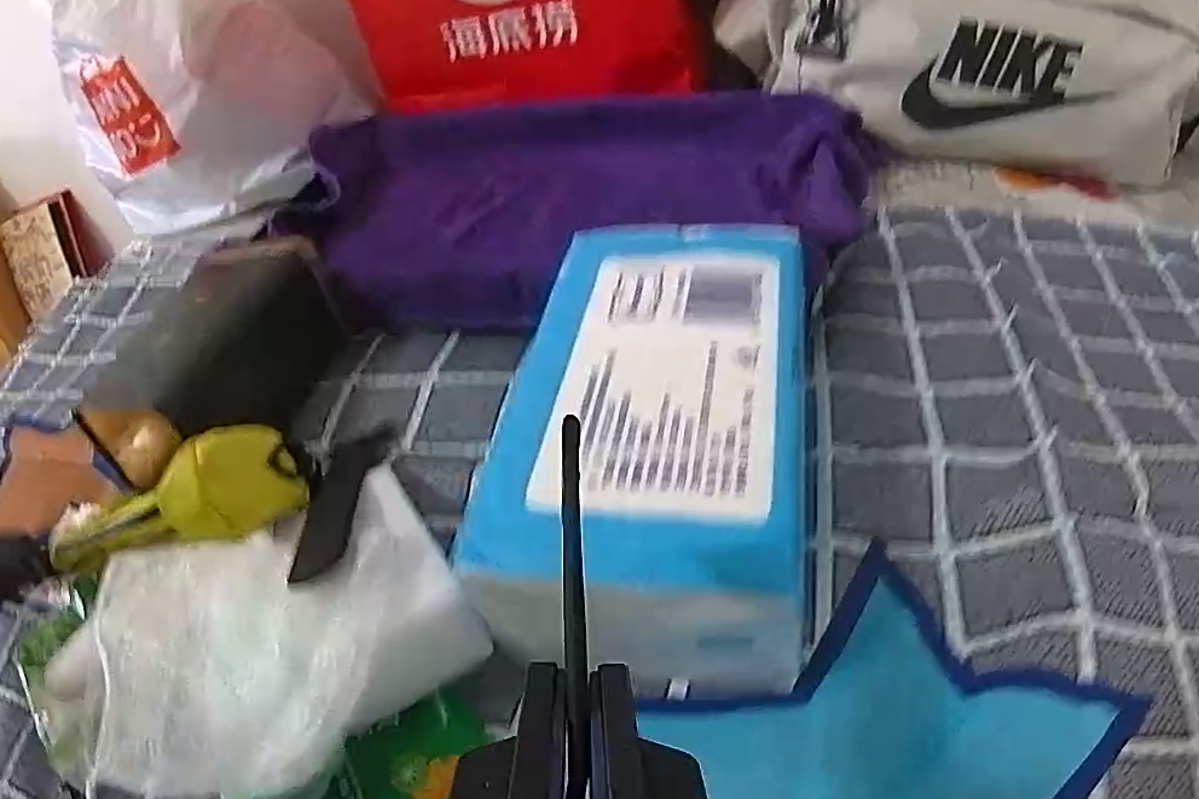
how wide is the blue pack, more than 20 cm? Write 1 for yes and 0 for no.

0

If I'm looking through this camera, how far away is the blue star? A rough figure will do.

roughly 19 cm

